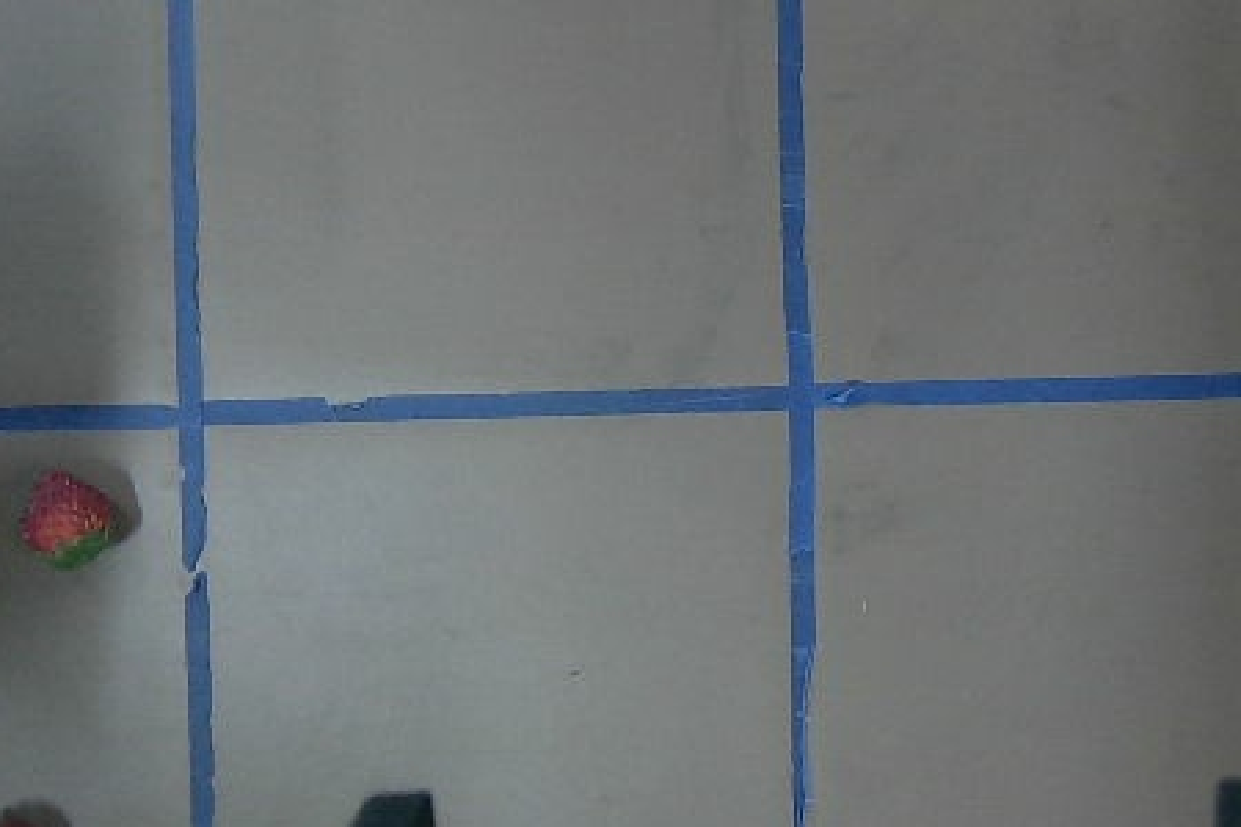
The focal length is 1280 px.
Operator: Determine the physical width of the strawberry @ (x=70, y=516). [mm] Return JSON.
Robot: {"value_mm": 32}
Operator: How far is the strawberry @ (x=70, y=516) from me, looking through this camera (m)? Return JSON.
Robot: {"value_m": 0.485}
